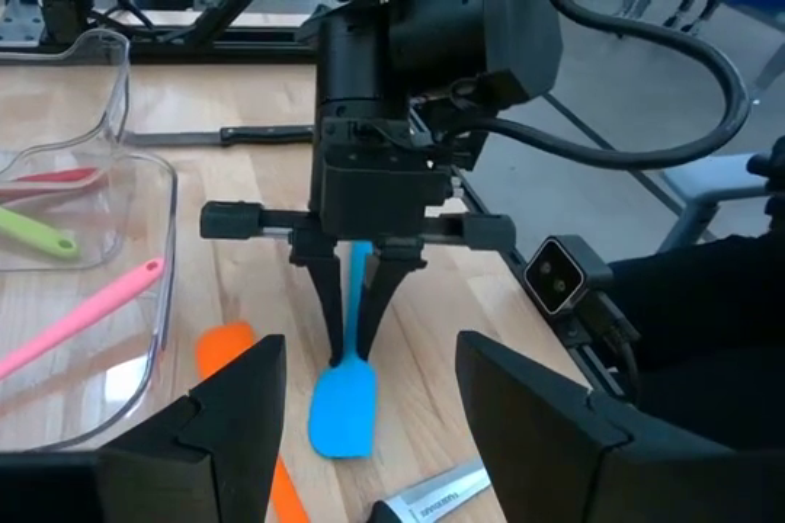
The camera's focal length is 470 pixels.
Query: If a vertical line through the gripper splits the frame and I delete the piece lacking the orange spatula at <227, 340>, is it the right or left piece that gets deleted?
A. right B. left
Result: A
Query: If I push the orange spatula at <227, 340> from its right side, will it move away from the centre or toward the centre of the photo?
A. away from the centre B. toward the centre
Result: A
